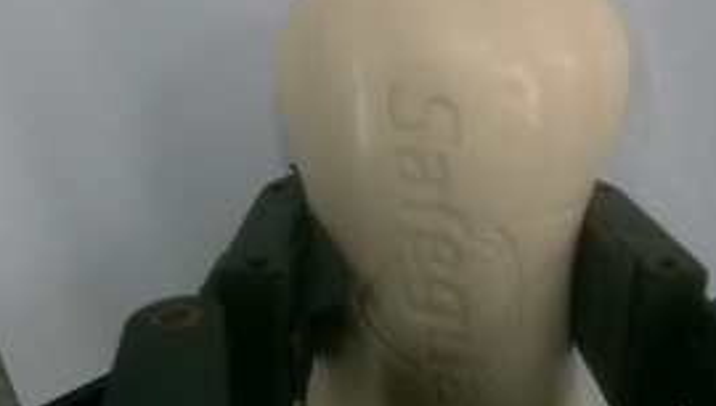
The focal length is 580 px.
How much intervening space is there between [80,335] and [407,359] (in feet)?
0.295

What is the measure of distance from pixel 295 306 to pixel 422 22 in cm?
4.2

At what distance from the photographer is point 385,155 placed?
0.079 meters

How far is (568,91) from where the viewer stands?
76 millimetres

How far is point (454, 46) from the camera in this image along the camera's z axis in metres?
0.074

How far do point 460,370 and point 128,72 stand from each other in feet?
0.284

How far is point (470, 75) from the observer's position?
0.242 feet

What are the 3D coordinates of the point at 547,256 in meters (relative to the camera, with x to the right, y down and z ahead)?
(0.027, 0.008, 0.082)

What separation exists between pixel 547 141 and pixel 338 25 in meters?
0.033

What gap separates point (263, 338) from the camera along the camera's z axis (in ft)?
0.244

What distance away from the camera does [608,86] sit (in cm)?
7.8

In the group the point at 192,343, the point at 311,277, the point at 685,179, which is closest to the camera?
the point at 192,343

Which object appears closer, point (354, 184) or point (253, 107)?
point (354, 184)

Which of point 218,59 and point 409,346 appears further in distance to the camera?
point 218,59

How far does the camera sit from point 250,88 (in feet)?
0.385

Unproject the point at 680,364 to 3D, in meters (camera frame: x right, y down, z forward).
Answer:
(0.042, 0.021, 0.073)

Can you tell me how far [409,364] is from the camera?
0.280 feet

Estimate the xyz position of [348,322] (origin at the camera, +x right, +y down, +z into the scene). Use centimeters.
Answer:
(-0.1, 1.8, 8.8)

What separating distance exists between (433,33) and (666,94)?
58 mm

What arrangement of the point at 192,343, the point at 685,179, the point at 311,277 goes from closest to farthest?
1. the point at 192,343
2. the point at 311,277
3. the point at 685,179

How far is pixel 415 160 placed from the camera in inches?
3.06

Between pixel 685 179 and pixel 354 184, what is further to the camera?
pixel 685 179

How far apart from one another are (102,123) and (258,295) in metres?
0.070
